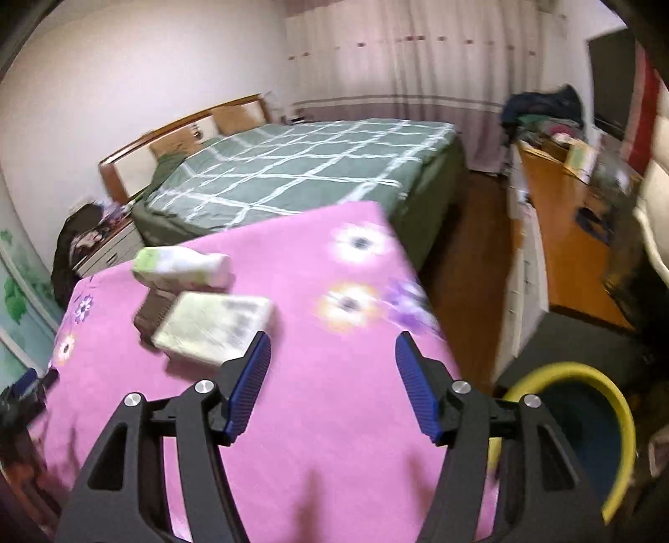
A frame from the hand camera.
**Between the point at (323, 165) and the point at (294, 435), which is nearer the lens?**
the point at (294, 435)

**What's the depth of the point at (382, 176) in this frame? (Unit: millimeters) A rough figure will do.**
approximately 854 millimetres

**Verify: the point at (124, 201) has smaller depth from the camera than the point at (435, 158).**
no

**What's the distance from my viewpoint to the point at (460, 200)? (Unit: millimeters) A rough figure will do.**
approximately 1902 millimetres

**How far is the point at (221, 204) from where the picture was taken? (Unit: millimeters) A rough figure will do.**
approximately 964 millimetres

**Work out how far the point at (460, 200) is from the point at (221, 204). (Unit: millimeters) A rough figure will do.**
approximately 1822 millimetres

